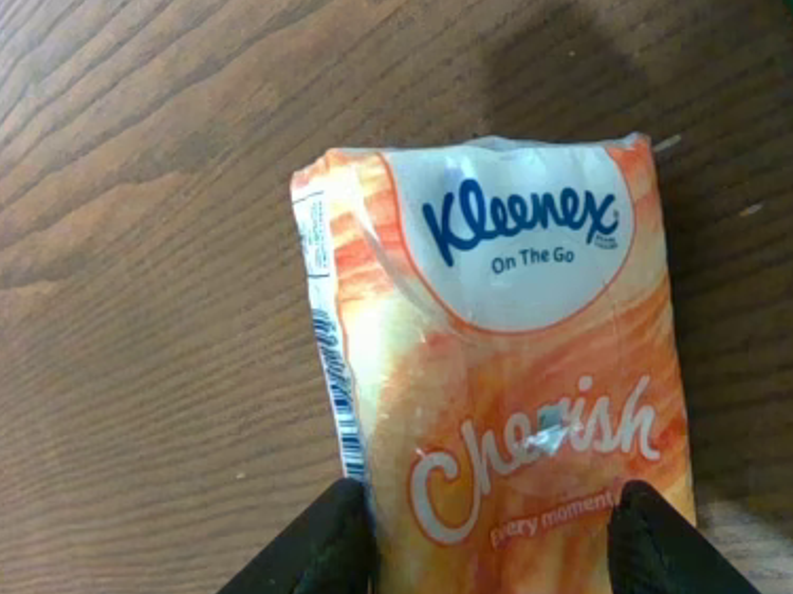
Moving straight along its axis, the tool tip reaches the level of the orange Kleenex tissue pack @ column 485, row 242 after 1.0 centimetres.
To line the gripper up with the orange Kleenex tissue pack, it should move 0.1 centimetres to the right and 3.8 centimetres up.
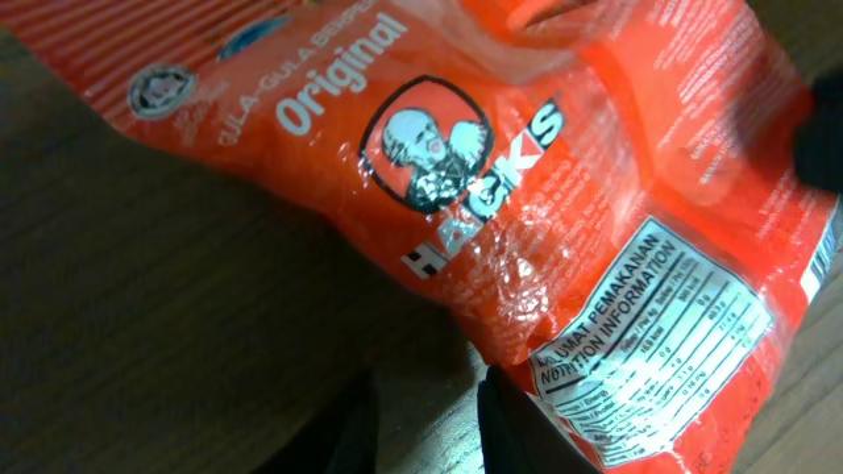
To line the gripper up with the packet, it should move 1.8 centimetres to the right and 5.5 centimetres up.
